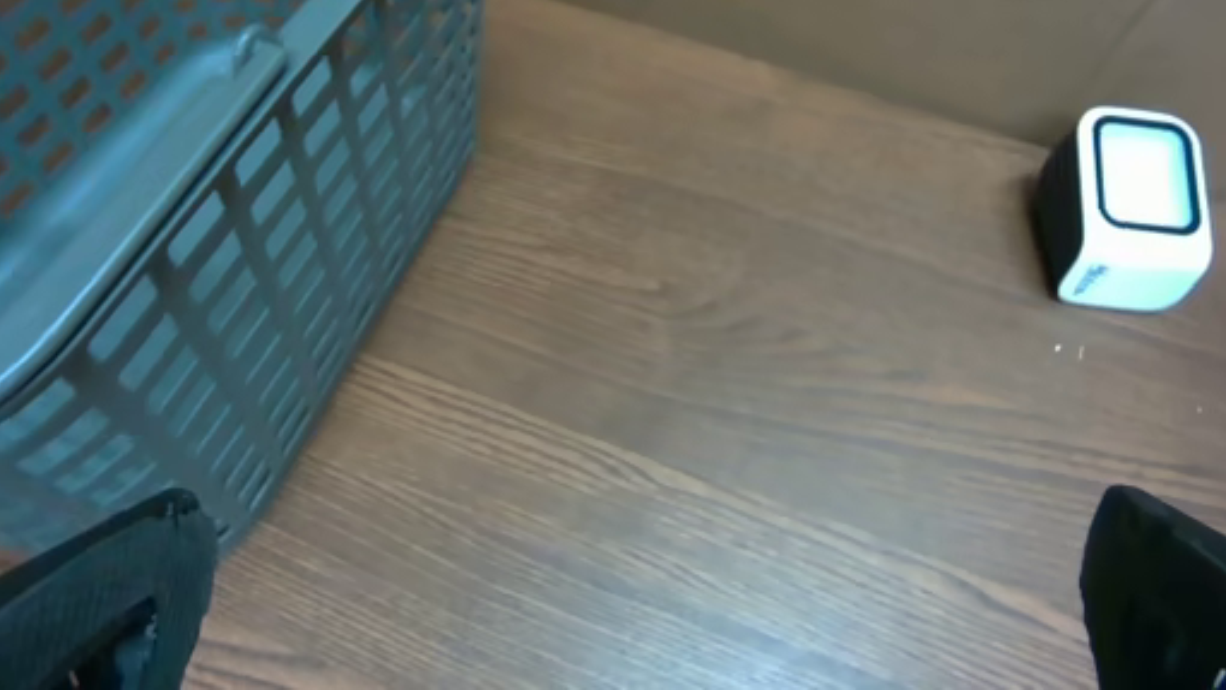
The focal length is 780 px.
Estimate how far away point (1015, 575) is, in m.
0.454
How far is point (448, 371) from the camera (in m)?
0.494
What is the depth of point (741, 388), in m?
0.507
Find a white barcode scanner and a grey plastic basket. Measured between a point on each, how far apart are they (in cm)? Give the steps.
White barcode scanner: at (1119, 205), depth ≈ 53.3 cm
Grey plastic basket: at (169, 18), depth ≈ 54.5 cm
Offset in the image plane ≈ 67.4 cm
Depth offset = 54.5 - 53.3 = 1.2 cm
Straight-line distance = √(offset in the image plane² + depth offset²) = √(67.4² + 1.2²) = 67.4 cm
